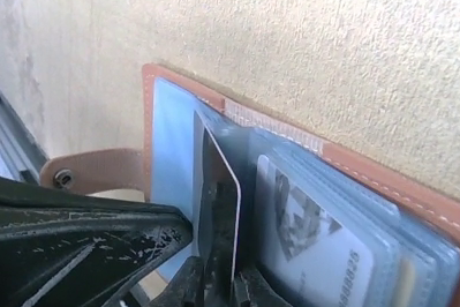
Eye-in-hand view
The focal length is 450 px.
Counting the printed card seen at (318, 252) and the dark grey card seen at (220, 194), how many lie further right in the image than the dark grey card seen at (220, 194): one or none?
One.
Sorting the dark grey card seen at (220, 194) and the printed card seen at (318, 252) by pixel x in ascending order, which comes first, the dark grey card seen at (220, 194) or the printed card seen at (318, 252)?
The dark grey card.
